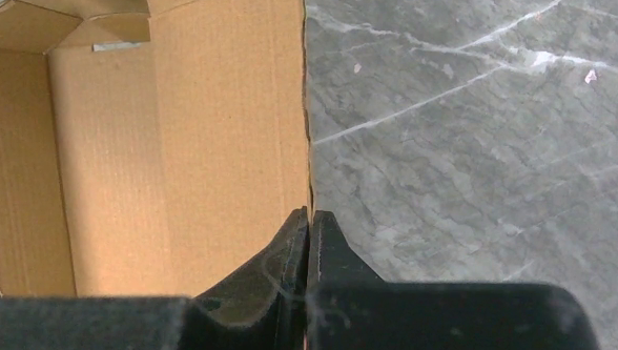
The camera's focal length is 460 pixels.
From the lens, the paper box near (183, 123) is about 213 millimeters away.
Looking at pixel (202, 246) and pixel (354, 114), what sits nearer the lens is pixel (202, 246).
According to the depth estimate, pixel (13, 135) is 258 millimeters from the camera.
